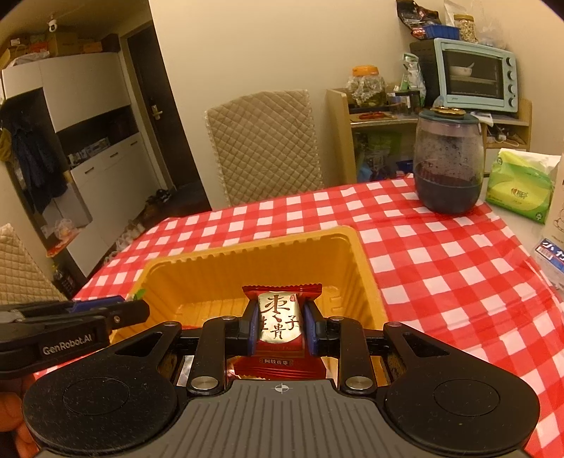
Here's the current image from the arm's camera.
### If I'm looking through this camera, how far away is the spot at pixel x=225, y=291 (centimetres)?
32 centimetres

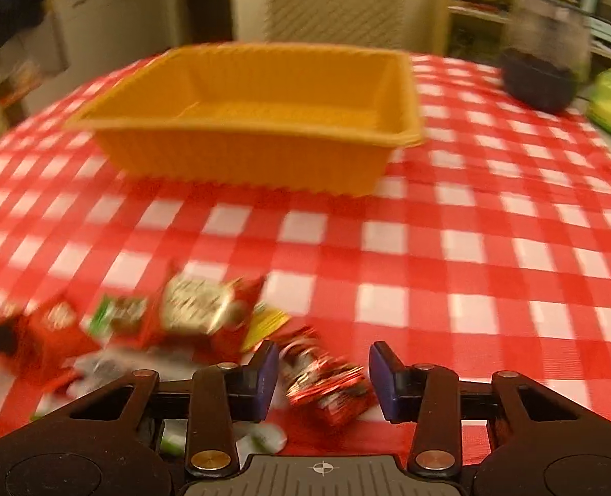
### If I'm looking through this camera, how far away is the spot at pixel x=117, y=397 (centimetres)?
8 centimetres

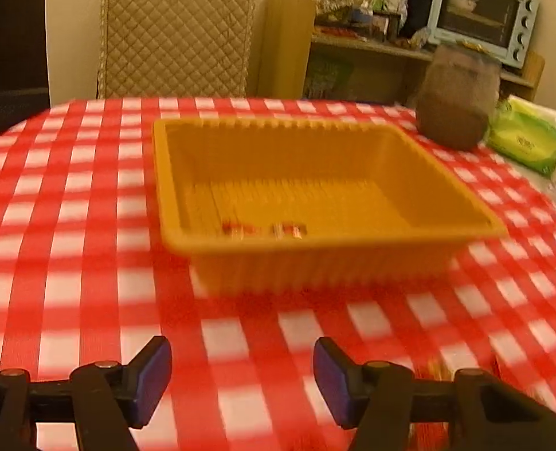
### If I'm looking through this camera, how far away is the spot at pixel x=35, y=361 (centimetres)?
23 centimetres

